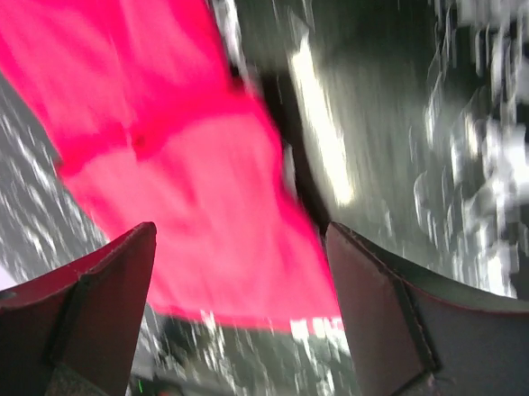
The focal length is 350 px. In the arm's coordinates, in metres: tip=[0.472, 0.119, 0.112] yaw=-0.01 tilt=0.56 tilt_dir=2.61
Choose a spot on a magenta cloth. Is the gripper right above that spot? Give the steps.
Magenta cloth: pixel (109, 49)
Where the gripper would land: (316, 135)
Offset right in the image ≈ -0.148 m
Offset up in the image ≈ 0.041 m
Image right, in the arm's axes = (cos(yaw), sin(yaw)) = (cos(-0.01), sin(-0.01)) = (1.000, -0.010)
Image up, in the arm's axes = (-sin(yaw), cos(yaw)) = (0.010, 1.000)
Move = offset right × image right + offset up × image up = -0.148 × (1.000, -0.010) + 0.041 × (0.010, 1.000) = (-0.148, 0.042) m
New position = tip + move = (0.472, 0.119) + (-0.148, 0.042) = (0.324, 0.161) m
Distance to move = √((-0.148)² + 0.042²) = 0.154 m
Lined up (within 0.02 m)? 0.154 ≥ 0.02, so no
